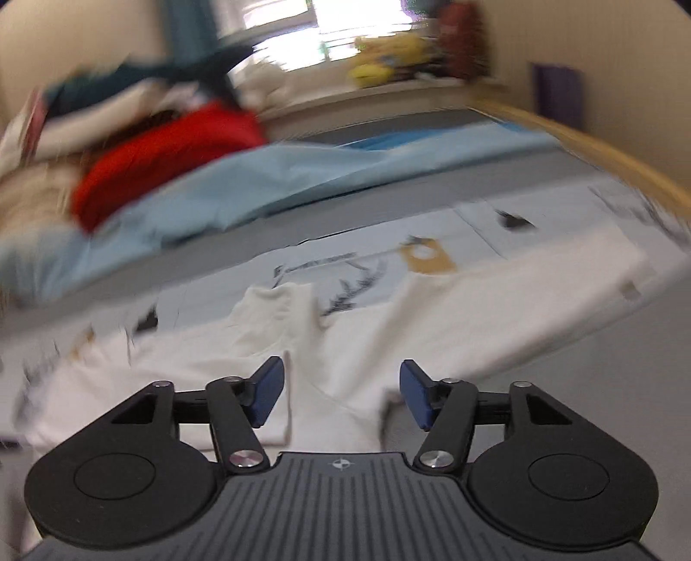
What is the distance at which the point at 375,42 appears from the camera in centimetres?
107.2

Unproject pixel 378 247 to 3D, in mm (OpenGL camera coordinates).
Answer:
(57, 58, -474)

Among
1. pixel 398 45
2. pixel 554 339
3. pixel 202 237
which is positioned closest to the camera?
pixel 554 339

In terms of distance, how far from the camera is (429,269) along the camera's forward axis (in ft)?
1.35

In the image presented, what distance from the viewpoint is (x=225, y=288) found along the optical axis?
48.5 centimetres

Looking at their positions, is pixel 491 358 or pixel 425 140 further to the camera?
pixel 425 140

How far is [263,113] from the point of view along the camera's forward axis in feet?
3.58

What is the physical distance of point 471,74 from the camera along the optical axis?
1035mm

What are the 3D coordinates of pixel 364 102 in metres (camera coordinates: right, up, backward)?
(0.092, 0.710, -1.097)

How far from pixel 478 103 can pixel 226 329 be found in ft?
4.13

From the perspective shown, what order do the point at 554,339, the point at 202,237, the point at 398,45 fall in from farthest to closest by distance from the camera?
the point at 398,45 > the point at 202,237 > the point at 554,339

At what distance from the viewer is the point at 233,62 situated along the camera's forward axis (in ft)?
2.28

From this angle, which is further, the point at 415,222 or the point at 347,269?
the point at 415,222

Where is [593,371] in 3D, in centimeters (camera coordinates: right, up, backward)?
(24.6, -8.2, -23.6)

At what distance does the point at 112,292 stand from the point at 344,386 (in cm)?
57.6

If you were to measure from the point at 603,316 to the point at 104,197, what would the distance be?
40.27 inches

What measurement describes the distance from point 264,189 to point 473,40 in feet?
3.56

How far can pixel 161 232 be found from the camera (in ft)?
2.13

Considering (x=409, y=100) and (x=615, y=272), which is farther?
(x=409, y=100)

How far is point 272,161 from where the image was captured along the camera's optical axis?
2.104ft

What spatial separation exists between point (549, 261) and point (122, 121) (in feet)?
3.28

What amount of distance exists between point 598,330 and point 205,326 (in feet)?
1.62

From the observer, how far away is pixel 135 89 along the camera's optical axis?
0.63 metres
